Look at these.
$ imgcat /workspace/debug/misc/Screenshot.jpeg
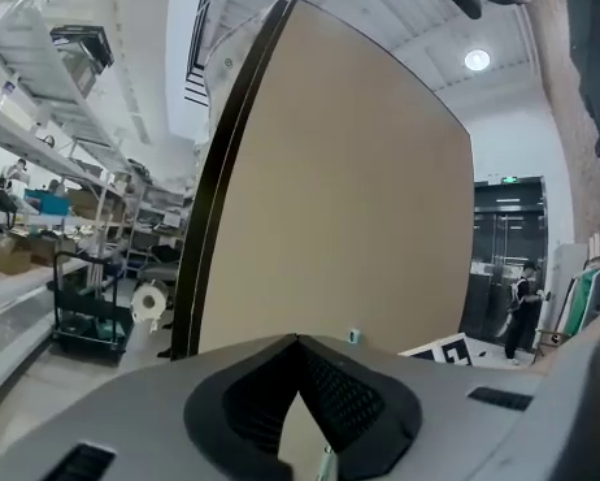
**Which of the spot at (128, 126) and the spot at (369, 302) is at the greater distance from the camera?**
The spot at (128, 126)

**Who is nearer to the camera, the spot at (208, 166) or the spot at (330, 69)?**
The spot at (208, 166)

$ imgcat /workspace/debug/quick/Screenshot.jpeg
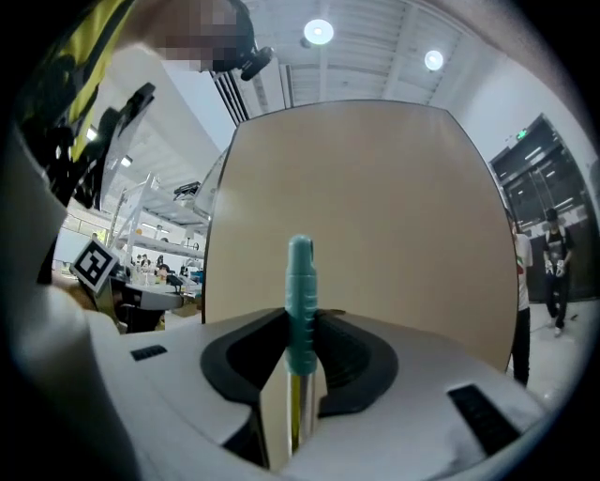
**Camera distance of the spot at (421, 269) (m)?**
Approximately 0.228 metres

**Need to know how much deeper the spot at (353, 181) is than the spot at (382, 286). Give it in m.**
Approximately 0.063 metres

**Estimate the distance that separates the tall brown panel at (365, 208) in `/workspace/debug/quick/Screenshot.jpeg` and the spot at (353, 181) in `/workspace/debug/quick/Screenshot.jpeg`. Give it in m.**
Approximately 0.070 metres

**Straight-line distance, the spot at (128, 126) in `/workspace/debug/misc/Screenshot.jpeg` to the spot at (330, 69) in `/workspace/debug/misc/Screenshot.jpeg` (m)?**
Approximately 3.604 metres

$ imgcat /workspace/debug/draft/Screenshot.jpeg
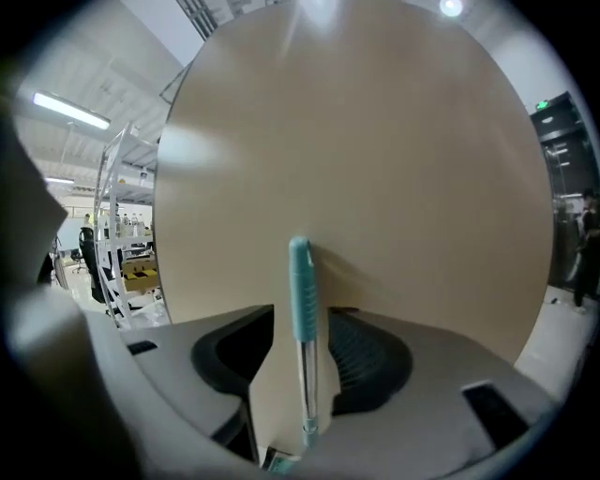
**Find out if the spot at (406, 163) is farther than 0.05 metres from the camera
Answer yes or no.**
Yes

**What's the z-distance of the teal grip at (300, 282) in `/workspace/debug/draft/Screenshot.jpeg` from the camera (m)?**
Approximately 0.128 metres

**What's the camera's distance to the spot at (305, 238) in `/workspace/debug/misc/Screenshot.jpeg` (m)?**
Approximately 0.330 metres

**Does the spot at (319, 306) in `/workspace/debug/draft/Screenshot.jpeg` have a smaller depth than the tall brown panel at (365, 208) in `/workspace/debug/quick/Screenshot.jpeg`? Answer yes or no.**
Yes

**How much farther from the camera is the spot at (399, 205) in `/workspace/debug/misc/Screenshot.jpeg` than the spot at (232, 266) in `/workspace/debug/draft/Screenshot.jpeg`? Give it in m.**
0.274 metres

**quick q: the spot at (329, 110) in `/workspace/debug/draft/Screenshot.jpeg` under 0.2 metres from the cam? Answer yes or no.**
Yes

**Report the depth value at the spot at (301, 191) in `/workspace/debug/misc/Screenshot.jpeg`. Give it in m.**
Approximately 0.325 metres

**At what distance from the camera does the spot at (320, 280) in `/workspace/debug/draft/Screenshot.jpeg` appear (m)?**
Approximately 0.136 metres

